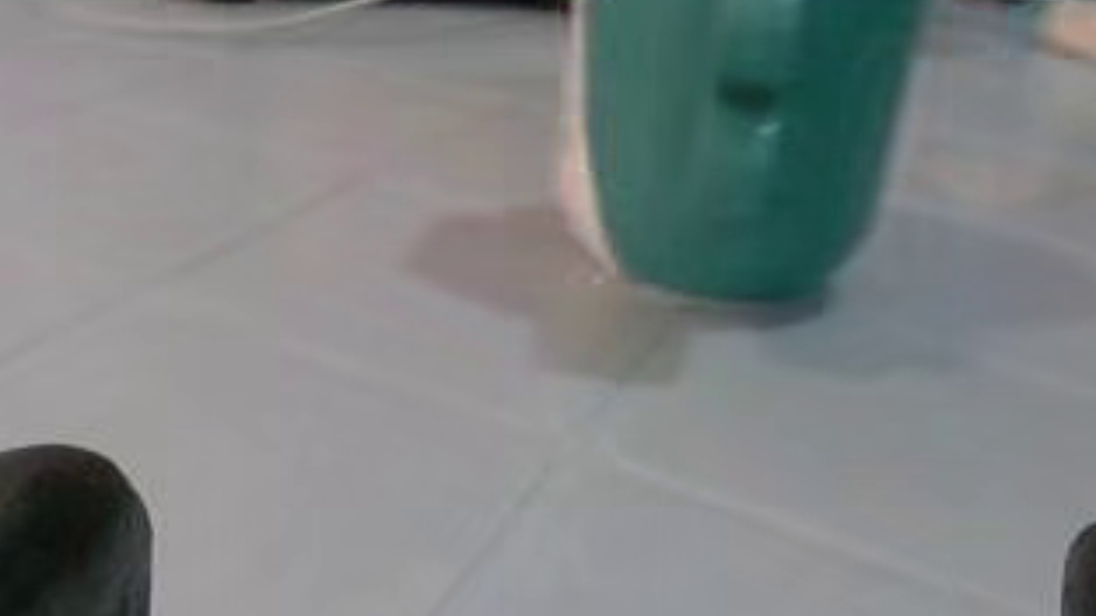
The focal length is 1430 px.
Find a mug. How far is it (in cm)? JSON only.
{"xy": [751, 61], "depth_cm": 27.3}
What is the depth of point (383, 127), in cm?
42.4
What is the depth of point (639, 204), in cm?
30.0
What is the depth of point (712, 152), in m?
0.283
